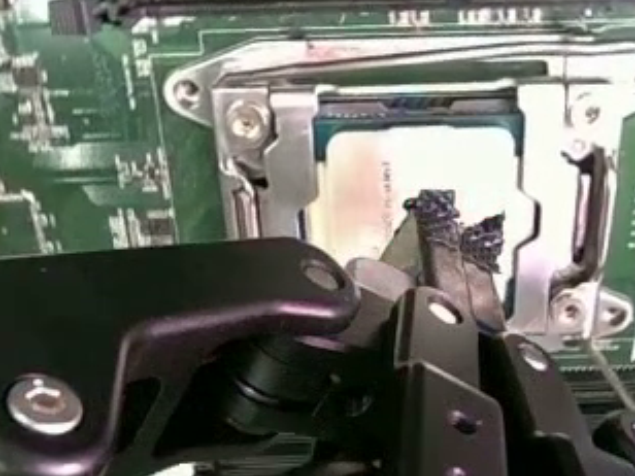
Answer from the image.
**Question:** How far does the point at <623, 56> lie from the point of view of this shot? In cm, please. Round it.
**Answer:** 16 centimeters

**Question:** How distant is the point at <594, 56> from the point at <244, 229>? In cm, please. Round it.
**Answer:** 8 centimeters

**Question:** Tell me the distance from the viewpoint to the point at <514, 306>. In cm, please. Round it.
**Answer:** 18 centimeters

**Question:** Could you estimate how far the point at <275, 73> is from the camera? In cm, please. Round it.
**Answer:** 17 centimeters

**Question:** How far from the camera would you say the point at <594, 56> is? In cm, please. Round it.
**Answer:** 16 centimeters

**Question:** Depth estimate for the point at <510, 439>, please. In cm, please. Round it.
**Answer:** 10 centimeters

